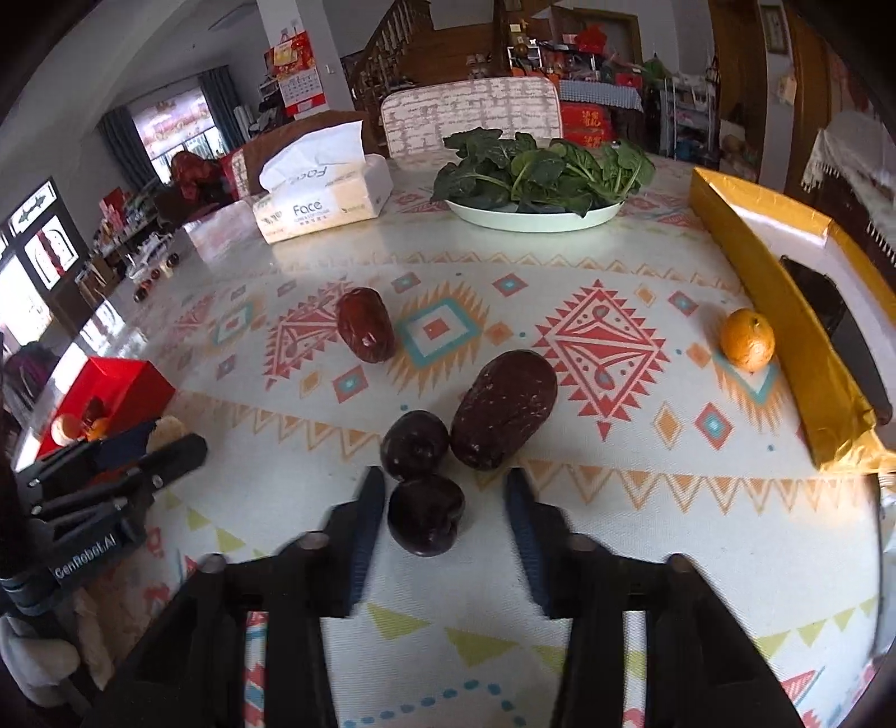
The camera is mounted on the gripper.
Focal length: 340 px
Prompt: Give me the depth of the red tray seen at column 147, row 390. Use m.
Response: Depth: 0.186 m.

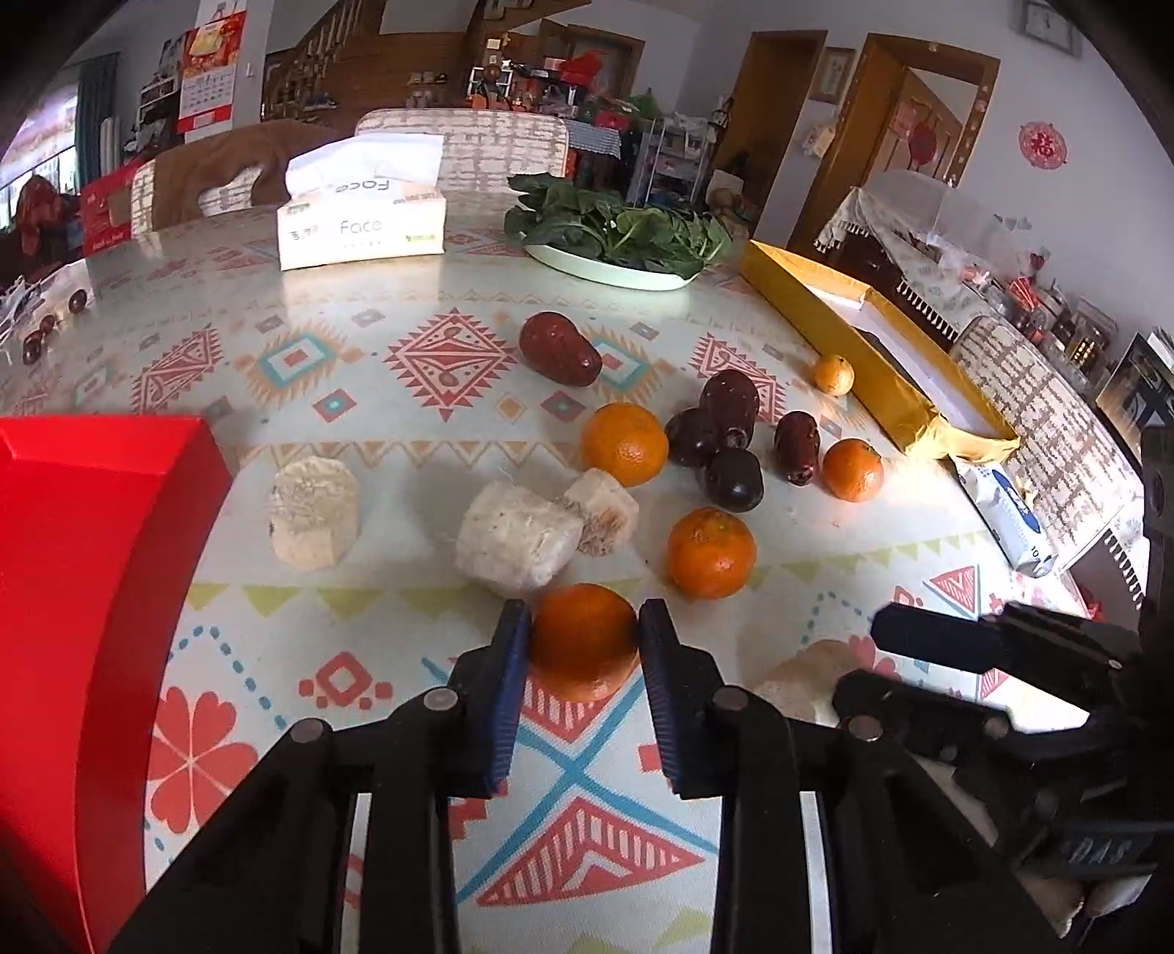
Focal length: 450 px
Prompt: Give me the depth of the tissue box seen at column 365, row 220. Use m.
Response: Depth: 0.270 m.

